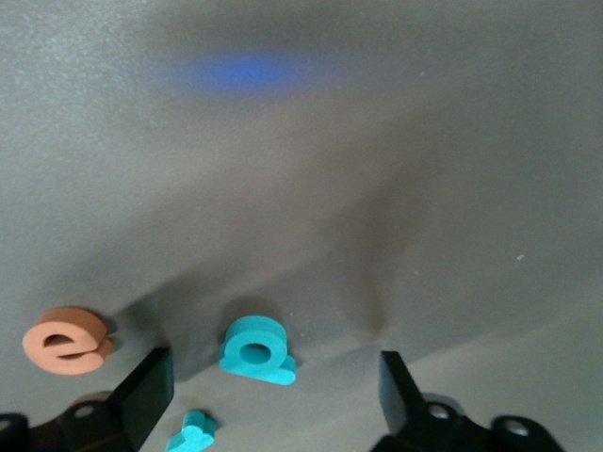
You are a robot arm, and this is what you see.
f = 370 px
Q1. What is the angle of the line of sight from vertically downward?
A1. 27°

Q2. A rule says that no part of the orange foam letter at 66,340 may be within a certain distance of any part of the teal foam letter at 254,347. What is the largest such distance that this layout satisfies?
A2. 4 centimeters

